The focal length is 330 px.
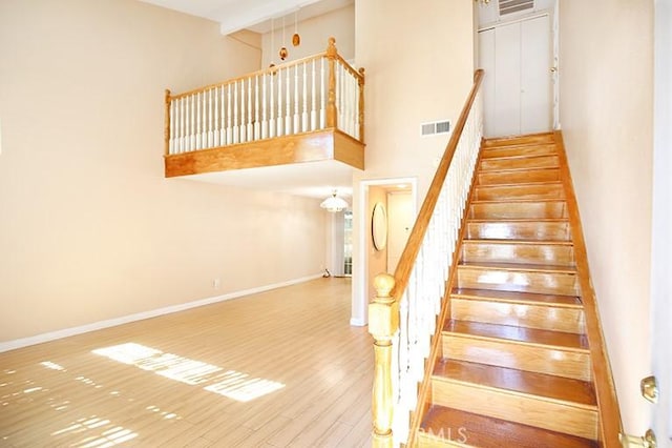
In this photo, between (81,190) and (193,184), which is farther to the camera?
(193,184)

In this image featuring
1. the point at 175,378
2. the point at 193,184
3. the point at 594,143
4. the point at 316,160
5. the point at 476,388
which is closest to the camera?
the point at 476,388

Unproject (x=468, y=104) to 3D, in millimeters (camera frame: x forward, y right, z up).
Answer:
(3365, 1358, 1219)

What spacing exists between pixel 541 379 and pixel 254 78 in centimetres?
516

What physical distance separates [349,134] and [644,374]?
3.71m

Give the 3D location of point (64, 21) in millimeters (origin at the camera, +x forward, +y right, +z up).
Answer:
(4176, -3444, 2564)

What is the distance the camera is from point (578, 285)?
2.26m

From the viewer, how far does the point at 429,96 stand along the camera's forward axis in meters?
4.41

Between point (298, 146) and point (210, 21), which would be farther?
point (210, 21)

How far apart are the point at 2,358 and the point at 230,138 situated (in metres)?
3.57

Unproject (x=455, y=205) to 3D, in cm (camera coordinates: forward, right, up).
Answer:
(274, 99, 15)

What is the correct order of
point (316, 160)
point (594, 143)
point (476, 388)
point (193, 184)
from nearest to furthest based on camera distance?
point (476, 388) < point (594, 143) < point (316, 160) < point (193, 184)

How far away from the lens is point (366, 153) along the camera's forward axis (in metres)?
4.76

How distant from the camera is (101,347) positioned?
12.6 ft

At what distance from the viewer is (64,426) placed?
2.33m

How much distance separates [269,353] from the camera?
3.66 meters

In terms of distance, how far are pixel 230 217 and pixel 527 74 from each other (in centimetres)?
574

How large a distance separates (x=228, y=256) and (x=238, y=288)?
72 centimetres

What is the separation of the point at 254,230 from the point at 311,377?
4.35 metres

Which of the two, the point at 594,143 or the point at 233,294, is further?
the point at 233,294

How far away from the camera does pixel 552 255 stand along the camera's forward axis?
2607mm

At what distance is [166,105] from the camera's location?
207 inches

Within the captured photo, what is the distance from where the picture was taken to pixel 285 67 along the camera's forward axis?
4.30 meters
